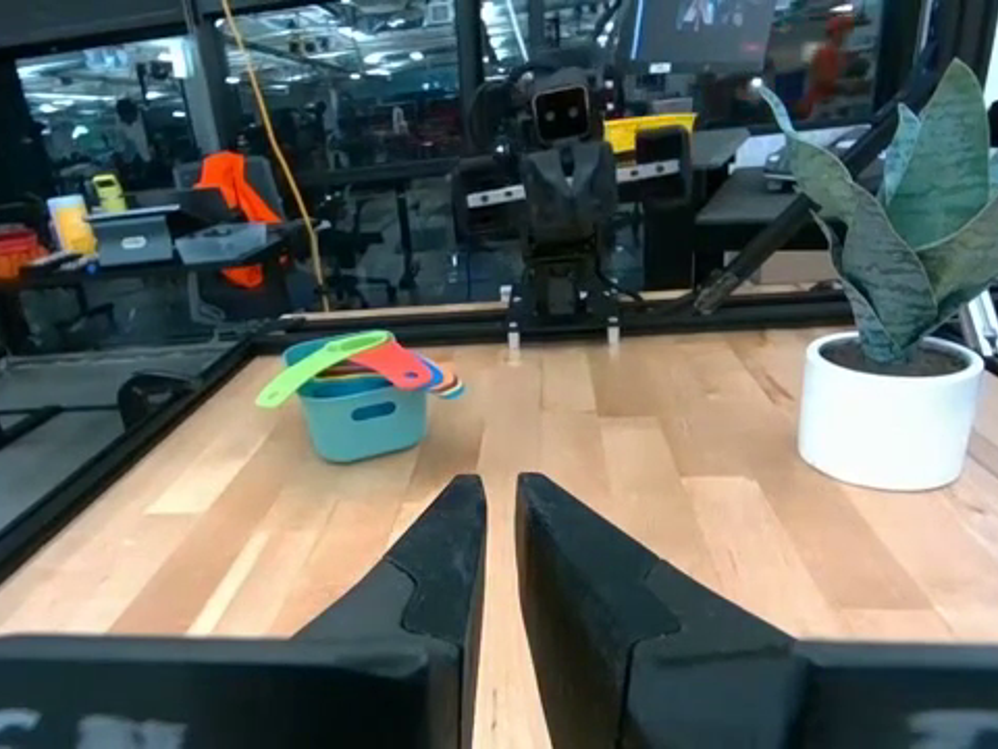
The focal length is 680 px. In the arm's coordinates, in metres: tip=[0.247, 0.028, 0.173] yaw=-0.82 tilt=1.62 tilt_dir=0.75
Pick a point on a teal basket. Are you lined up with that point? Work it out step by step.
Teal basket: at (371, 427)
Going straight down, the gripper lands: below the picture
Gap right in the picture ≈ -0.069 m
Gap up in the picture ≈ 0.375 m
Picture right, in the arm's axes = (cos(yaw), sin(yaw)) = (cos(-0.82), sin(-0.82)) = (0.682, -0.731)
Picture up, in the arm's axes = (-sin(yaw), cos(yaw)) = (0.731, 0.682)
Move = gap right × picture right + gap up × picture up = -0.069 × (0.682, -0.731) + 0.375 × (0.731, 0.682) = (0.227, 0.306) m
Goal = tip + move = (0.247, 0.028) + (0.227, 0.306) = (0.474, 0.334) m
Length of the move = √(0.227² + 0.306²) = 0.381 m
Lined up (within 0.02 m)? 0.381 ≥ 0.02, so no
